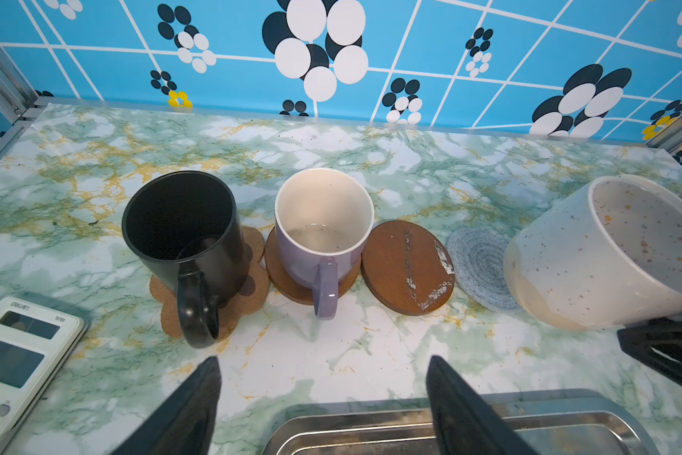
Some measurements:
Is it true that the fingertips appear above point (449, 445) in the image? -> Yes.
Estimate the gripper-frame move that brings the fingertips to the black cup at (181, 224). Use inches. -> The fingertips will meet the black cup at (181, 224) after a gripper-frame move of 5.2 in left, 1.2 in down and 6.5 in forward.
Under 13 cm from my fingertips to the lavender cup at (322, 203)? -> no
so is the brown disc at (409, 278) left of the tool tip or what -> no
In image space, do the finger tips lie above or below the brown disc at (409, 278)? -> In the picture, the finger tips are below the brown disc at (409, 278).
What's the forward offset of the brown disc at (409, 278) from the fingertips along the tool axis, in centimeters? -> 17.3 cm in the pointing direction.
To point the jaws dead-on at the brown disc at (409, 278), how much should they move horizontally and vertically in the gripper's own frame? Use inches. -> The in-plane displacement from the gripper axis to the brown disc at (409, 278) amounts to 3.9 in right and 4.0 in down.
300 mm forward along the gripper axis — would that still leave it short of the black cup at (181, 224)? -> no
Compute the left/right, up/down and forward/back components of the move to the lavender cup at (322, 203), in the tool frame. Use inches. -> Move the gripper 0.2 in right, 0.9 in down and 7.7 in forward.
